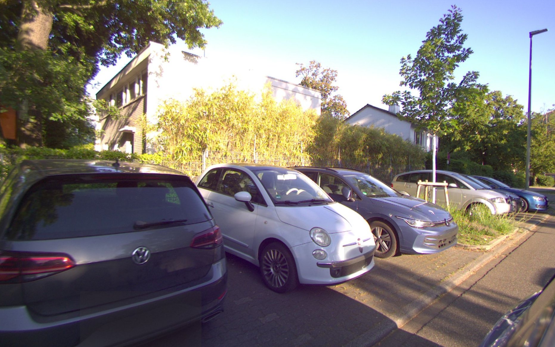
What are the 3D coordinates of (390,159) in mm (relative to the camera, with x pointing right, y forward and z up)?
(6463, 17050, 778)

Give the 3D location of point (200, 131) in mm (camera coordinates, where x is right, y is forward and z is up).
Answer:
(-2269, 8661, 1184)

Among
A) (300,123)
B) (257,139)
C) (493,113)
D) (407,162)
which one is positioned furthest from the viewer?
(493,113)

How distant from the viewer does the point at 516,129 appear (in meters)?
37.0

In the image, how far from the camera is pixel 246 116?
9.82 metres

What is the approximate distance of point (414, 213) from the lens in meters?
4.93

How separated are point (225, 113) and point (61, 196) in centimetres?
769

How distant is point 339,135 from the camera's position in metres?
13.2

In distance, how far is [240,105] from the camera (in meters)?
9.54

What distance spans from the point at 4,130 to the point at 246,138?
7639 millimetres

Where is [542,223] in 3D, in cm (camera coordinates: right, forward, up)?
(831, 946, -151)

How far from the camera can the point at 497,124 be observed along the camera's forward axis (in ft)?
120

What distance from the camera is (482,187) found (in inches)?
383

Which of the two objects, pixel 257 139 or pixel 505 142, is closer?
pixel 257 139

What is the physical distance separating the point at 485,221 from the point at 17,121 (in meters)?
14.9

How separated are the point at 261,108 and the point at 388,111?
2315 cm

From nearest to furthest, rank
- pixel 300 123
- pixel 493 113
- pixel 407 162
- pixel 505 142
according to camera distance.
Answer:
pixel 300 123 → pixel 407 162 → pixel 505 142 → pixel 493 113

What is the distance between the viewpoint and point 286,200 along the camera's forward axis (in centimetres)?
382

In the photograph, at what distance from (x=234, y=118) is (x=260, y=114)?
1.21 m

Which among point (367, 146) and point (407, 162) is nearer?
point (367, 146)

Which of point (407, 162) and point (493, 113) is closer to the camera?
point (407, 162)

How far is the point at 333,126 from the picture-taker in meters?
12.9

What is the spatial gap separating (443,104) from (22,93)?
447 inches
